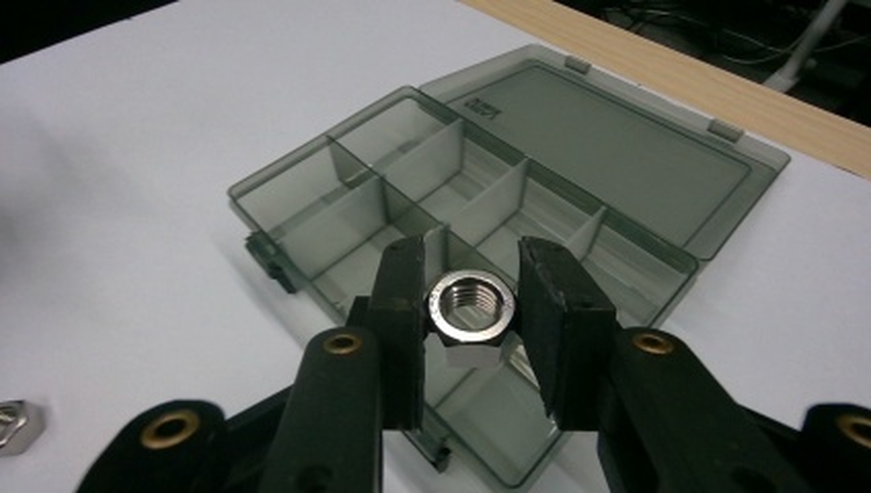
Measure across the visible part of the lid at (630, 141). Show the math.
Physical size: about 20.0 cm
Opposite edges: (491, 60), (748, 210)
Size in pixels = sqrt((748 - 491)^2 + (210 - 60)^2) = 298 px
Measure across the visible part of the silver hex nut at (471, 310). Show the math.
Physical size: about 1.9 cm
Opposite edges: (471, 270), (471, 366)
Size in pixels = 366 - 270 = 96 px
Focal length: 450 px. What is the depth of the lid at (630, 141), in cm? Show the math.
Depth = focal length * physical size / size in pixels = 450 * 20.0 / 298 = 30.2 cm
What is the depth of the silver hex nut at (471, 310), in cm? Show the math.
Depth = focal length * physical size / size in pixels = 450 * 1.9 / 96 = 8.9 cm
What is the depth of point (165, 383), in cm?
21.5
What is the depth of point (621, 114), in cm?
31.4
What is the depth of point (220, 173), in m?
0.301
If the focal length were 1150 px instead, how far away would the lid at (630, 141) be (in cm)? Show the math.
Depth = focal length * physical size / size in pixels = 1150 * 20.0 / 298 = 77.2 cm
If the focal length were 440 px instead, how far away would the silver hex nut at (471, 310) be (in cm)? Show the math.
Depth = focal length * physical size / size in pixels = 440 * 1.9 / 96 = 8.7 cm
